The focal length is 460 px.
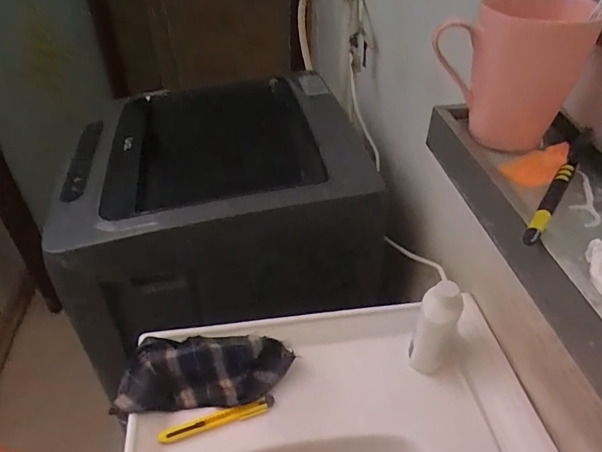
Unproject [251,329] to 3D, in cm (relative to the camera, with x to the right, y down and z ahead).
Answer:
(-6.8, 14.4, 63.2)

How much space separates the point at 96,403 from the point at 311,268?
1.392ft

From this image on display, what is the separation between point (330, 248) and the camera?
0.822 metres

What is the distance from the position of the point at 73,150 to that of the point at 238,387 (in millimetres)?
409

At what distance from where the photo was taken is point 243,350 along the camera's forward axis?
0.613 meters

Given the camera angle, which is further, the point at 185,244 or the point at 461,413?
the point at 185,244

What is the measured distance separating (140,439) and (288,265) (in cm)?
37.9

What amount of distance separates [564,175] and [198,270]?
0.579 metres

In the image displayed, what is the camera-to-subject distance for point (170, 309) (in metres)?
0.802

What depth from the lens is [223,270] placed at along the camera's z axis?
785mm

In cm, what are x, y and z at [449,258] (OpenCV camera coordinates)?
(24.8, 5.4, 75.8)

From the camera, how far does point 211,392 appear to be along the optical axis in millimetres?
561

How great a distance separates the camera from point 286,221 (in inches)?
30.09

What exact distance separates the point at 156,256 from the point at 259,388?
28.6cm

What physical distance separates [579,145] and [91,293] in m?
0.712

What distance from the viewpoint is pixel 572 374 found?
0.473m

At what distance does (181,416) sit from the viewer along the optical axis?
1.780 ft

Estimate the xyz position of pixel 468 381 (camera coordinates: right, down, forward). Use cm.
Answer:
(22.9, 21.4, 62.1)

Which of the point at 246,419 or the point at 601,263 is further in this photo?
the point at 246,419

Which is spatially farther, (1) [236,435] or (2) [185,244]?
(2) [185,244]

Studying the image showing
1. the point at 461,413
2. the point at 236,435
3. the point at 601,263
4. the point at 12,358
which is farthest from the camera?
the point at 12,358

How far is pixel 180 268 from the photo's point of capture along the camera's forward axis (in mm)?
755

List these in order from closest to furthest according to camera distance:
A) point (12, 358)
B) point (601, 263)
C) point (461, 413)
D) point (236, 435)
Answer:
1. point (601, 263)
2. point (236, 435)
3. point (461, 413)
4. point (12, 358)
